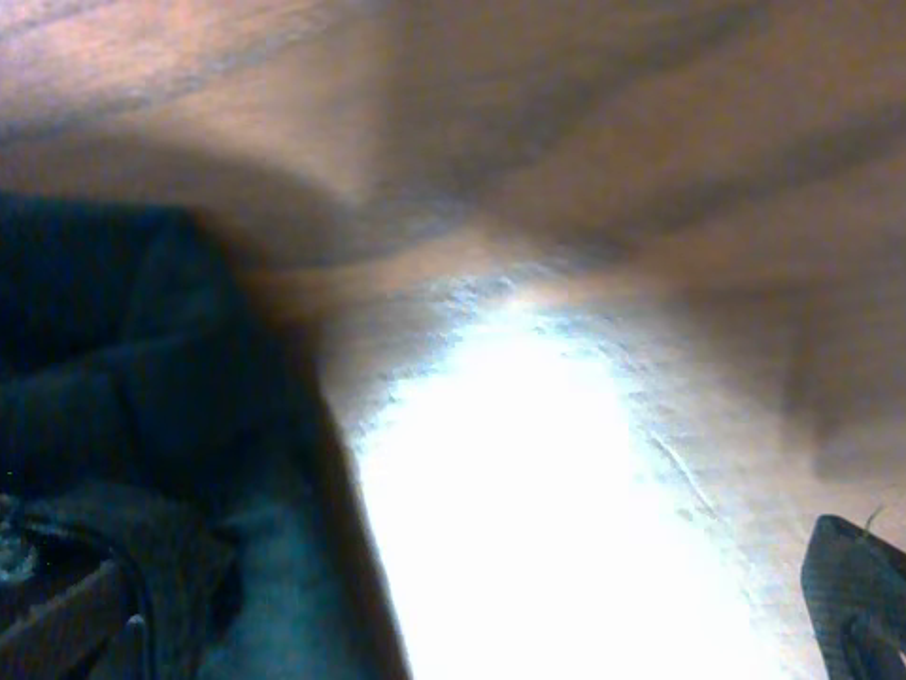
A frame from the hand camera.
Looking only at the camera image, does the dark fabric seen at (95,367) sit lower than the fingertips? no
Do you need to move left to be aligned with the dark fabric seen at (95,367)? yes
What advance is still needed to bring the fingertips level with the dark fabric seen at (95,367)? around 1.1 in
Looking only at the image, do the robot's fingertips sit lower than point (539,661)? no
